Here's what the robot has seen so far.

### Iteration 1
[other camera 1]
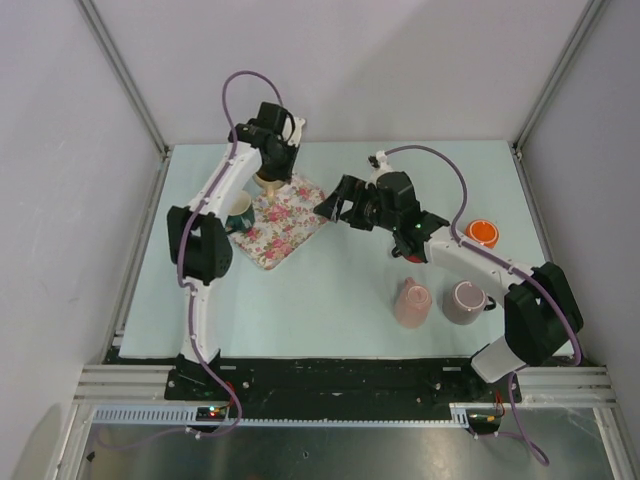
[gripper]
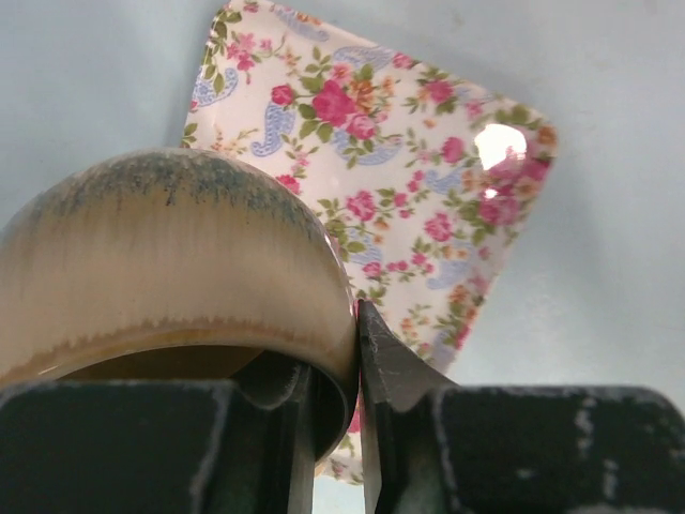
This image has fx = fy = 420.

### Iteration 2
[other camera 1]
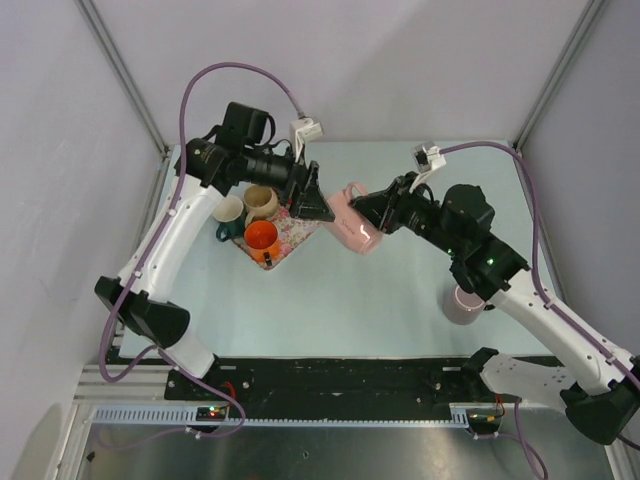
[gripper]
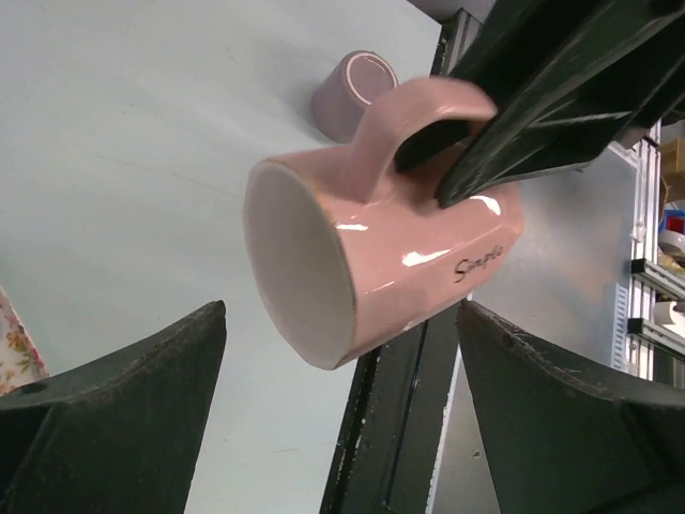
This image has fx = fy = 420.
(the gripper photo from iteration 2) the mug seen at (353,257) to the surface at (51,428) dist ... 8.7 cm
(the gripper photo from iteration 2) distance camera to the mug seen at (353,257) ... 13.1 cm
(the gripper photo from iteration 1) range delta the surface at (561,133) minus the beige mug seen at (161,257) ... 17.7 cm
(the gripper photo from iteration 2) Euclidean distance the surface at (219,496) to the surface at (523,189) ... 63.0 cm
